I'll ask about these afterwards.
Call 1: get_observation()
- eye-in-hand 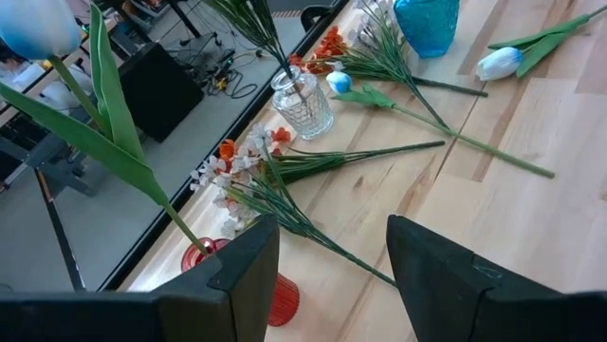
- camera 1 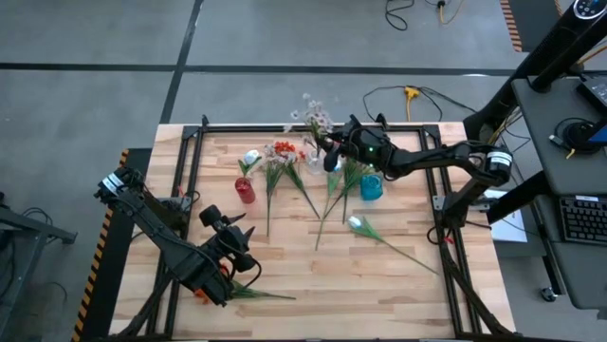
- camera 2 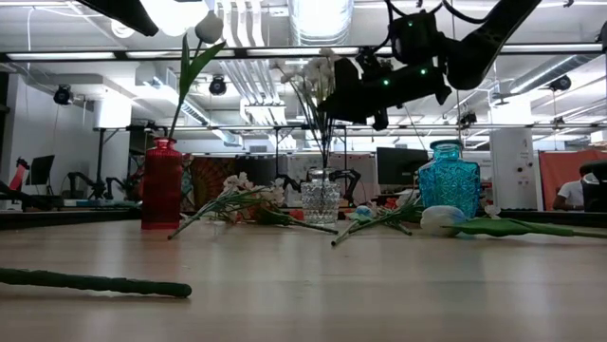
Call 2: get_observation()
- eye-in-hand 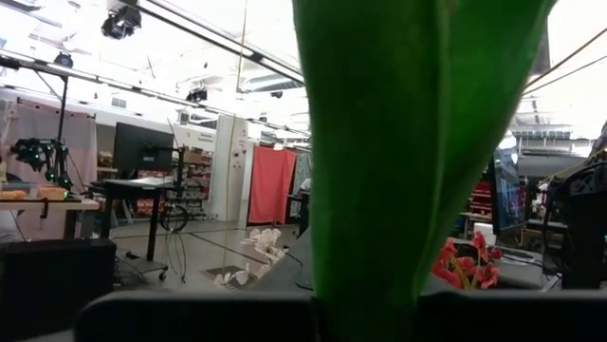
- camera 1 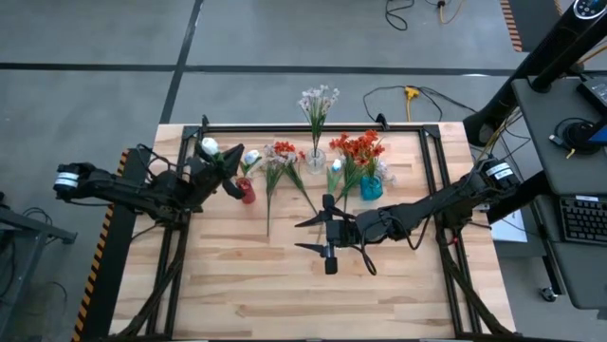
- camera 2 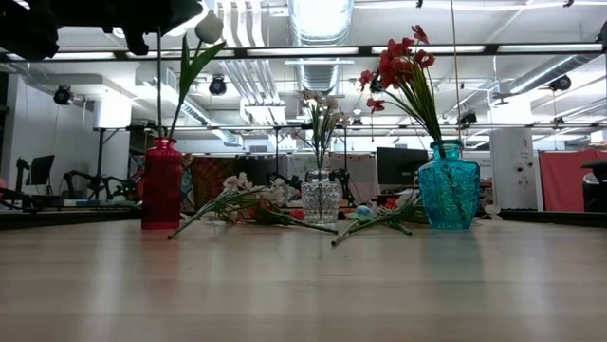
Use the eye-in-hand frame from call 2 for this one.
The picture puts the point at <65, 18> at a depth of 149.6 inches.
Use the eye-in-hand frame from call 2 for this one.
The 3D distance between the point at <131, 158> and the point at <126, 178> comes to 10.6 inches.
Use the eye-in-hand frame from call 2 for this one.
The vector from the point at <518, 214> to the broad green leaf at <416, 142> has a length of 50.6 inches.
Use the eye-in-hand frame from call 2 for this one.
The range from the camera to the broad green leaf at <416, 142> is 2.2 inches.
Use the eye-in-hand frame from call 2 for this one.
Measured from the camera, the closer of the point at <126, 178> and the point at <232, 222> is the point at <126, 178>.
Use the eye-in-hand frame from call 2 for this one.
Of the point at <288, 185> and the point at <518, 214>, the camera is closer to the point at <518, 214>.
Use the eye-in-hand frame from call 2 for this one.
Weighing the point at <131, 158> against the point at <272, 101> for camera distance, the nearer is the point at <131, 158>.
